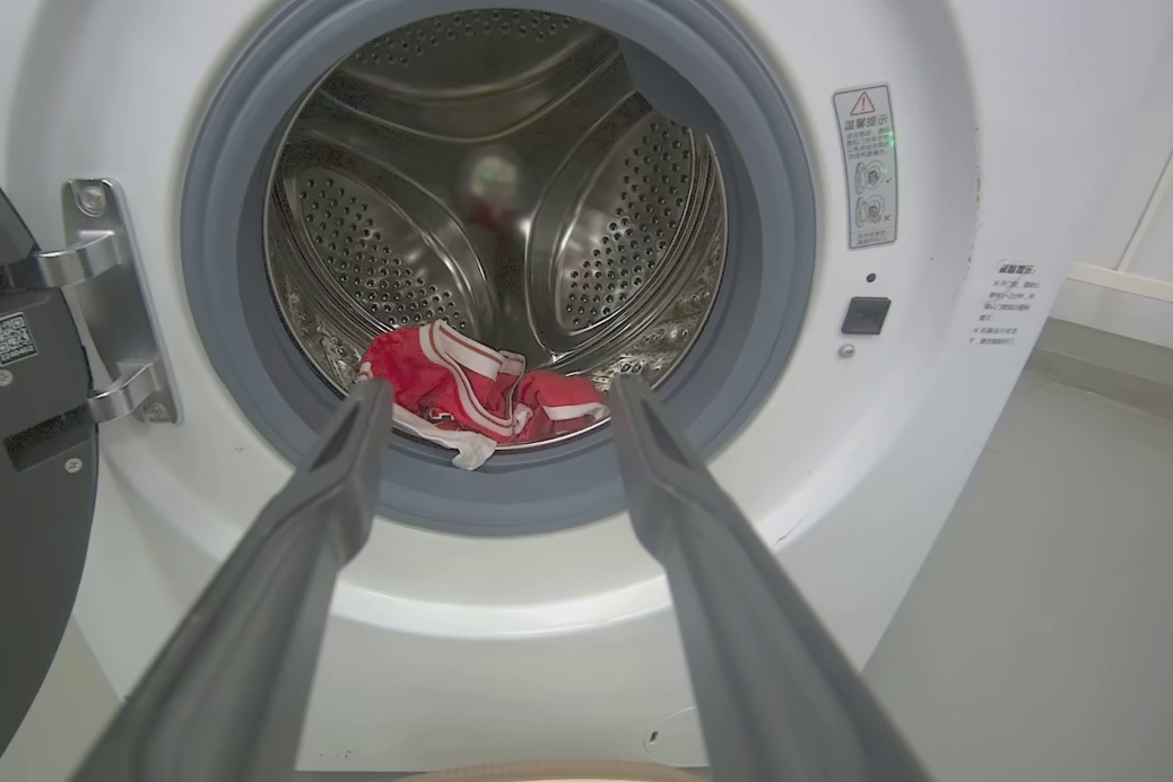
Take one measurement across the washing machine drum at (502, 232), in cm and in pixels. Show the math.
True span ≈ 32.9 cm
Endpoints: (184, 237), (812, 229)
Apparent span = √((812 - 184)² + (237 - 229)²) = 628 px
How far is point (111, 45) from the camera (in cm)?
24.7
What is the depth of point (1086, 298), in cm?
128.0
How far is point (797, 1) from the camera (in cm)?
24.2
